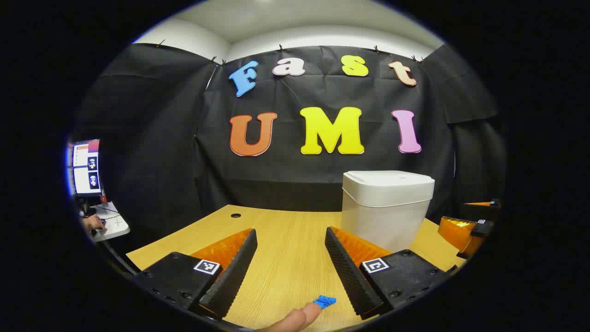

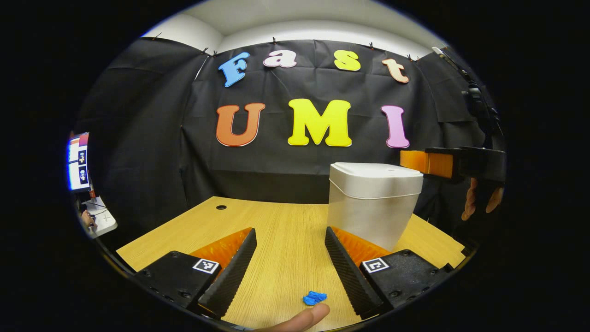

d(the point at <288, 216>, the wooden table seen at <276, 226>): 3.5in
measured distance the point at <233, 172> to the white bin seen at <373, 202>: 27.3in
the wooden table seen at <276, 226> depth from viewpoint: 18.7in
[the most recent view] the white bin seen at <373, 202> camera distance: 8.8in
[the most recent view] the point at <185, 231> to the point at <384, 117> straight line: 44.4in
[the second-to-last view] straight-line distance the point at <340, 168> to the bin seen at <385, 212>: 19.8in
